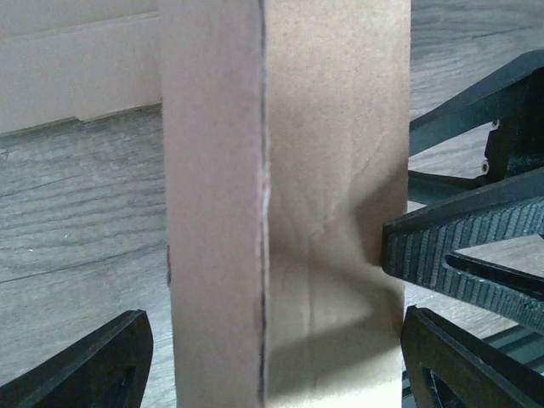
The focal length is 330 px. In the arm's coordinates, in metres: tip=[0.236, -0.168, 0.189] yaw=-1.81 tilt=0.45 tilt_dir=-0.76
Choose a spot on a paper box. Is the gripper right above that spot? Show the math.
Paper box: pixel (286, 93)
Spot straight below the gripper: (277, 328)
Gap right in the picture ≈ -0.003 m
Gap up in the picture ≈ 0.061 m
Picture right, in the arm's axes = (cos(yaw), sin(yaw)) = (cos(-1.81), sin(-1.81)) = (-0.237, -0.972)
Picture up, in the arm's axes = (-sin(yaw), cos(yaw)) = (0.972, -0.237)
Move = gap right × picture right + gap up × picture up = -0.003 × (-0.237, -0.972) + 0.061 × (0.972, -0.237) = (0.060, -0.012) m
New position = tip + move = (0.236, -0.168) + (0.060, -0.012) = (0.296, -0.180) m
Distance to move = √(0.060² + (-0.012)²) = 0.061 m
Lined up (within 0.02 m)? 0.061 ≥ 0.02, so no
